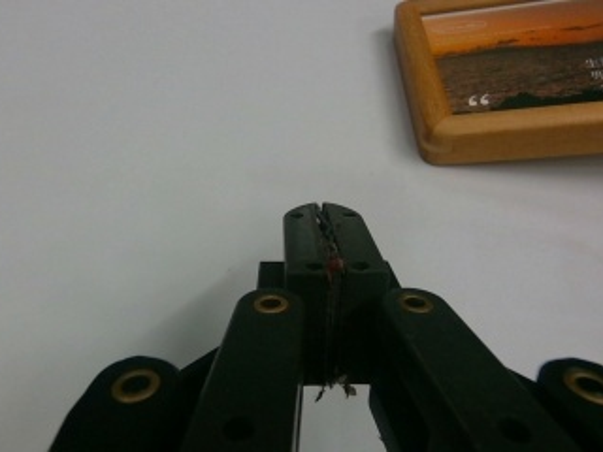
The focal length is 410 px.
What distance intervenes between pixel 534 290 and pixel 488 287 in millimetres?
18

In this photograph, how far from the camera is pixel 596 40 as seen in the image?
211 millimetres

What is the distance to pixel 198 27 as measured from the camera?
0.818 feet

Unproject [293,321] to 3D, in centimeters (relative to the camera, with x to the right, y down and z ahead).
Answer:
(-0.2, 1.6, 6.9)

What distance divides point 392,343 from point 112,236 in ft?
0.42

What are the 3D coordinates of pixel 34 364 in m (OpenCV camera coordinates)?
(-0.086, 0.045, 0.126)

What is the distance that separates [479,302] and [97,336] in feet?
0.46

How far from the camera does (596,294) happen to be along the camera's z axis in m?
0.17

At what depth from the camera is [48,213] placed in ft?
0.52

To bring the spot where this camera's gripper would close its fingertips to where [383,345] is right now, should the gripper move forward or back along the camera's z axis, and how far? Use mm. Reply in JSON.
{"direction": "back", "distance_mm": 38}

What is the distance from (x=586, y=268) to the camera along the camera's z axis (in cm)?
17.6

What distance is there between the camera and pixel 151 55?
228 mm

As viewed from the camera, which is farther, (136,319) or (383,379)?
(136,319)

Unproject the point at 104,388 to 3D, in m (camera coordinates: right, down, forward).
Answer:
(-0.028, 0.023, 0.056)

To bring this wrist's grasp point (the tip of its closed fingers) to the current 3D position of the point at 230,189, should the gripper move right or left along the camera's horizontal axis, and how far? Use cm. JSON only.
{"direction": "left", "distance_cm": 3.5}

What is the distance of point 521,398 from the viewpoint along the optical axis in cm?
5.4

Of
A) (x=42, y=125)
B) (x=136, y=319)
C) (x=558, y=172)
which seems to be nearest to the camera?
(x=136, y=319)

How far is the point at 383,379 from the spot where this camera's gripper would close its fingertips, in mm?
45

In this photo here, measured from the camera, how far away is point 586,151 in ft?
0.63

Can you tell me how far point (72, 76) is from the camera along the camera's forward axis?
0.21 meters

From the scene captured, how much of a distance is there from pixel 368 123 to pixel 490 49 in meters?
0.07

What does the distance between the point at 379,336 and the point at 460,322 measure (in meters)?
0.01

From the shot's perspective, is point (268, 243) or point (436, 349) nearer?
point (436, 349)

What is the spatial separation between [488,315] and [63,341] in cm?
15.2

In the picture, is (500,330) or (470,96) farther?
(470,96)

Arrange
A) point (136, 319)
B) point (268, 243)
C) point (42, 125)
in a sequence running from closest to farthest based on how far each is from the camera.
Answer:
point (136, 319)
point (268, 243)
point (42, 125)

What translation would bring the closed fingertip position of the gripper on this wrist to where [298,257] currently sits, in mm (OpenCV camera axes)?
(-5, 4, -27)
